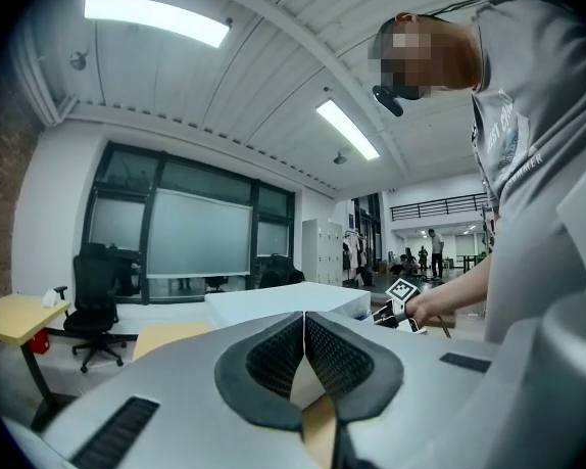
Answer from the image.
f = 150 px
From where this photo was taken, how far away is point (x=349, y=280), in m? Tell me briefly.

Roughly 4.1 metres.

Tell me the distance between point (x=203, y=160) and point (x=349, y=280). I need it in m. Tell me briefly.

~4.4 metres

is the camera less than 4 metres away from point (x=433, y=170)

Yes

Range to point (x=175, y=274), in m? Answer in a sentence.

It's roughly 2.0 metres from the lens.

